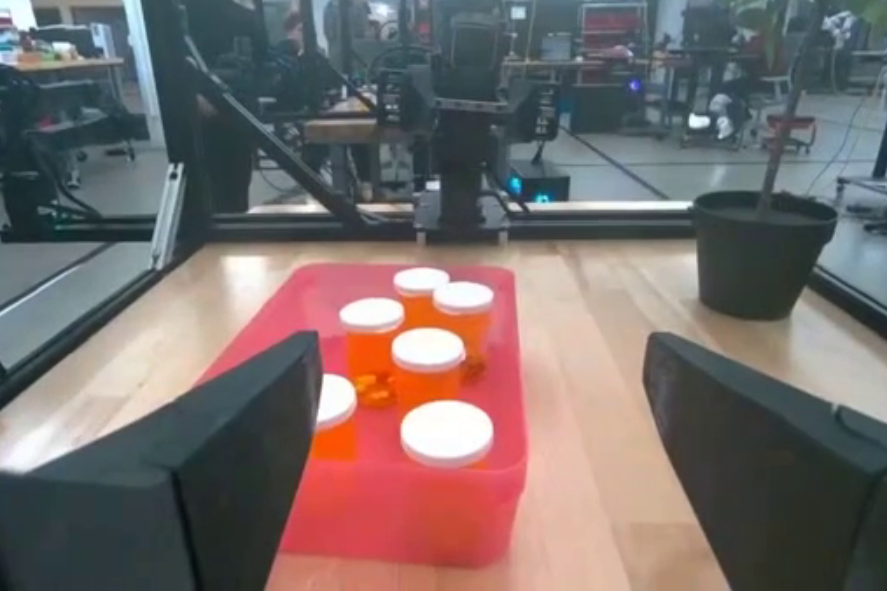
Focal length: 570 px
fingertip-to-pill bottle @ (373, 313) distance ... 11.6 inches
the white cap @ (448, 425) depth from viewpoint ... 11.2 inches
jaw alignment to the white cap @ (448, 425) ... Left: 0.0 inches, then down: 4.5 inches
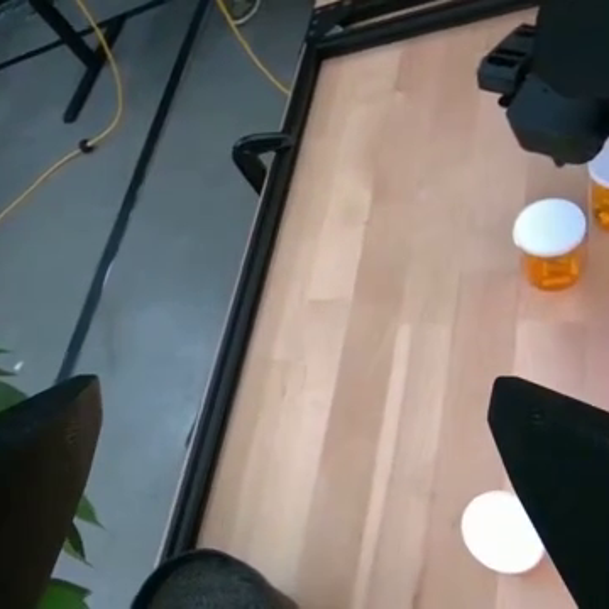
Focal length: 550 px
fingertip-to-white cap @ (552, 220) distance ... 14.4 inches
the plant pot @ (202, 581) depth from viewpoint ... 14.8 inches
jaw alignment to the plant pot ... Left: 1.2 inches, then down: 9.8 inches
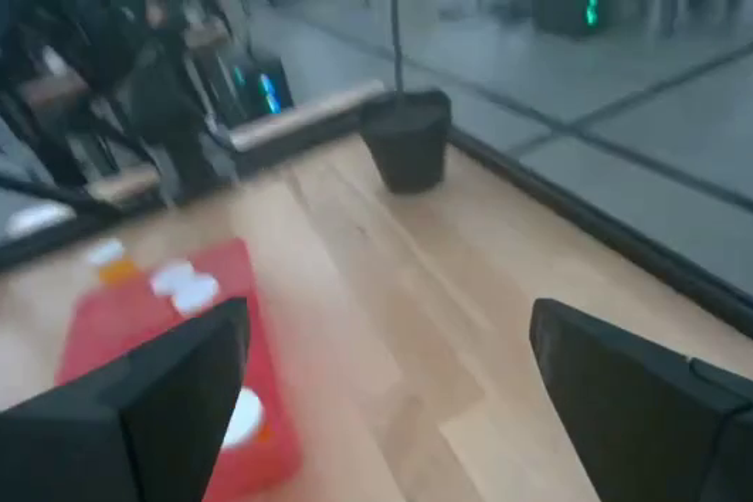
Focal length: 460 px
fingertip-to-white cap @ (246, 420) distance ... 9.6 inches
